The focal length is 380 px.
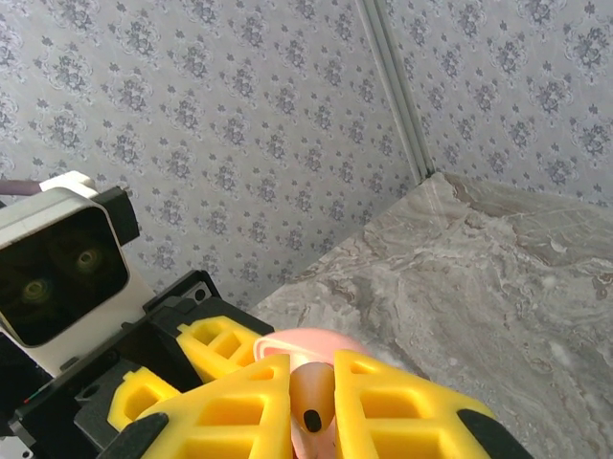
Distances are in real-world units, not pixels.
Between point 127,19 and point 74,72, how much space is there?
11.4 centimetres

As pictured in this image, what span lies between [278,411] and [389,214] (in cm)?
74.5

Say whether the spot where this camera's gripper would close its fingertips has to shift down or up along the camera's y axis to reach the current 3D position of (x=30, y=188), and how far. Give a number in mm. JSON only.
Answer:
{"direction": "up", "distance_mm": 54}

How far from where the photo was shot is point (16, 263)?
11.2cm

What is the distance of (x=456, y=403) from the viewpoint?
0.065m

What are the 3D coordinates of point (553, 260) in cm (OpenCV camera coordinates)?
(34.2, 4.3, 51.6)

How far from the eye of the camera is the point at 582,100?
514 millimetres

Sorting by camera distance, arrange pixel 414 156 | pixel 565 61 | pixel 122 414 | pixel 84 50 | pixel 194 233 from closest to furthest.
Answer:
pixel 122 414 < pixel 565 61 < pixel 84 50 < pixel 194 233 < pixel 414 156

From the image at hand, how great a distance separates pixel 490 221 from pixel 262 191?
42.0 cm

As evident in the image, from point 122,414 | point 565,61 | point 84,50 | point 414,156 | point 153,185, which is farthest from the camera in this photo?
point 414,156

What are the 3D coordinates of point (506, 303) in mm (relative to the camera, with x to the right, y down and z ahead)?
(263, 98, 492)

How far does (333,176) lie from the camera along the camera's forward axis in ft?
2.648

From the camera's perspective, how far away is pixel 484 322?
485 mm

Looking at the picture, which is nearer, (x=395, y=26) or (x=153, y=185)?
(x=153, y=185)

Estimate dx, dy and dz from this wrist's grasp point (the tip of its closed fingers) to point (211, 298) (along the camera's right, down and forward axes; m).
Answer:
(-0.044, -0.005, 0.072)

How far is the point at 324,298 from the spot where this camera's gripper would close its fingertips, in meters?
0.573

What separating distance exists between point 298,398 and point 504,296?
498 mm

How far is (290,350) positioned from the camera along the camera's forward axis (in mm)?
111

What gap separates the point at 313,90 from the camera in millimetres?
731

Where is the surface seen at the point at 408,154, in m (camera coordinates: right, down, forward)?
(0.236, -0.177, 0.875)

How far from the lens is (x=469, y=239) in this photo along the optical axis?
24.50 inches

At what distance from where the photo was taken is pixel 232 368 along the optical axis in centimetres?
13.3

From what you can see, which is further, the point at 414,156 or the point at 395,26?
the point at 414,156

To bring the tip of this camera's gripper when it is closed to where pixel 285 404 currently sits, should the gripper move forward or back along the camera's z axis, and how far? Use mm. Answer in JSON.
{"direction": "back", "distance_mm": 25}

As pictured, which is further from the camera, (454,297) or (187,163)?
(187,163)

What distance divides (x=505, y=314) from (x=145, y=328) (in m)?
0.463

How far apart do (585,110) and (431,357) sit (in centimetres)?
40.5
